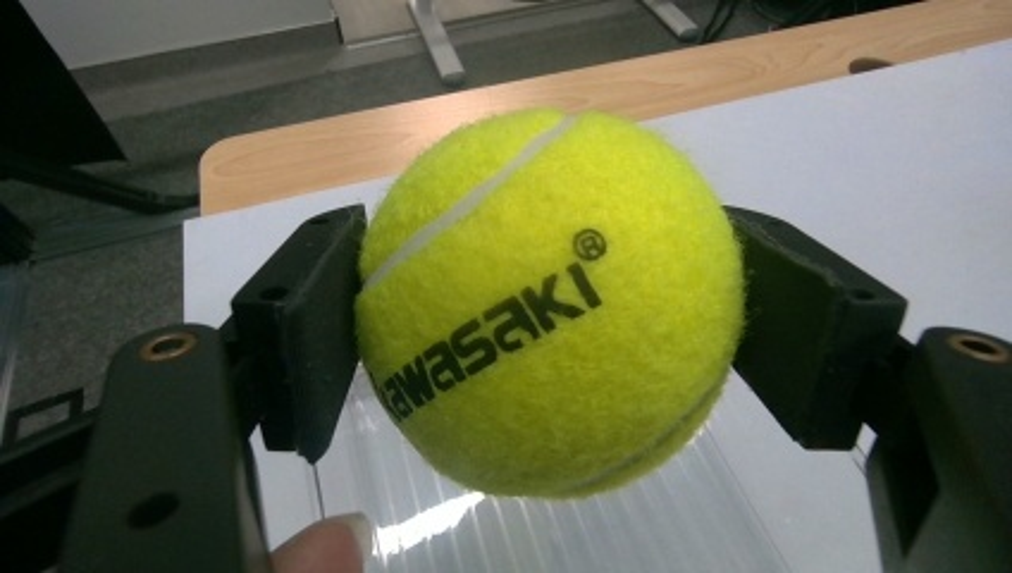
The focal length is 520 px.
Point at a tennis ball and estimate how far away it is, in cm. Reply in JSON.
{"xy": [550, 304], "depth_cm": 7.6}
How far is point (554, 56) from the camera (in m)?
1.624
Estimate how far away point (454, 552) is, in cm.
20.0
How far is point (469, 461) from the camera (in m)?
0.087
